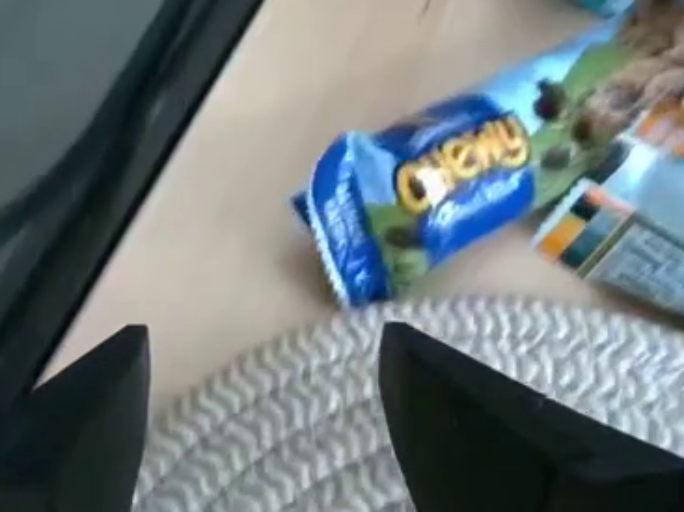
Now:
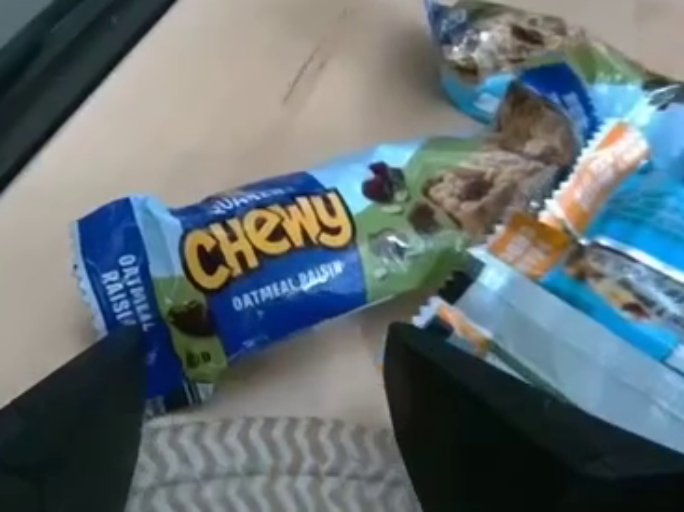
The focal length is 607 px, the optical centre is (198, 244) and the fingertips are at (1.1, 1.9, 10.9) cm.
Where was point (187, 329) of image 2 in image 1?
[398, 245]
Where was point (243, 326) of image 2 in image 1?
[441, 239]
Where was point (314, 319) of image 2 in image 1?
[494, 225]
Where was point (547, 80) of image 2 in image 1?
out of view
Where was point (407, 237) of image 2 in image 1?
[571, 149]
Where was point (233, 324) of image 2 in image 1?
[435, 238]
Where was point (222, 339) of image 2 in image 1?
[425, 251]
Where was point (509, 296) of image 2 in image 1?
[654, 175]
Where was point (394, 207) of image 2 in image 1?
[560, 123]
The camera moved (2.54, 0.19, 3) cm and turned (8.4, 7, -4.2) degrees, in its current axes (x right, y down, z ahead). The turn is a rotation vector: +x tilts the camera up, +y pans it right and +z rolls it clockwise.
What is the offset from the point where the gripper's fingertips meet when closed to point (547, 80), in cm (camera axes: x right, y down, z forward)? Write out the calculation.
Match in image 1: out of view, so can't triangulate
Depth by eye ≈ 14.5 cm
Right of the camera = (x − centre x) × depth ÷ focal length = (547 − 198) × 14.5 ÷ 607 = 8.3 cm
Down from the camera = (y − centre y) × depth ÷ focal length = (80 − 244) × 14.5 ÷ 607 = -3.9 cm
Offset = (right, down, depth) − fingertips = (8.3, -3.9, 14.5) − (1.1, 1.9, 10.9) = (7.2, -5.8, 3.6) cm
Between the fingers? no
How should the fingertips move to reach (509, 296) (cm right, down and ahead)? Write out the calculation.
Match in image 1: (654, 175)
Lens distortion: small, but the shift is too small to rely on once the turn is undone
Depth by eye ≈ 11.4 cm
Right of the camera = (x − centre x) × depth ÷ focal length = (509 − 198) × 11.4 ÷ 607 = 5.8 cm
Down from the camera = (y − centre y) × depth ÷ focal length = (296 − 244) × 11.4 ÷ 607 = 1.0 cm
Offset = (right, down, depth) − fingertips = (5.8, 1.0, 11.4) − (1.1, 1.9, 10.9) = (4.7, -0.9, 0.5) cm
Between the fingers? maybe
